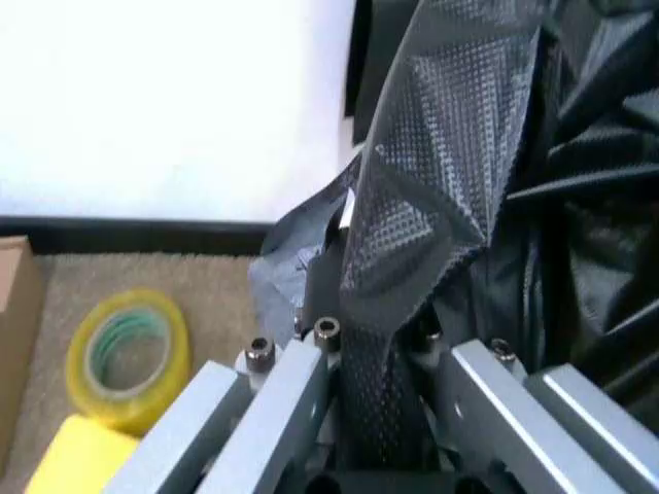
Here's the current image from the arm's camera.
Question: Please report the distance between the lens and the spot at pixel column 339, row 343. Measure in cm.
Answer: 10.0 centimeters.

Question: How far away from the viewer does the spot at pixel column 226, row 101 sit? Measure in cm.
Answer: 36.5 centimeters.

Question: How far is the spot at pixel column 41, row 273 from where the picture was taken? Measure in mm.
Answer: 429 millimeters.

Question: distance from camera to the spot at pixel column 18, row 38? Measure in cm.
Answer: 29.8 centimeters.

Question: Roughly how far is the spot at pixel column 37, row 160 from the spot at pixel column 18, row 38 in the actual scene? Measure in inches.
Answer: 4.2 inches.

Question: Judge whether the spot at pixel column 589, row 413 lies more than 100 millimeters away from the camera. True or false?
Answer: False.

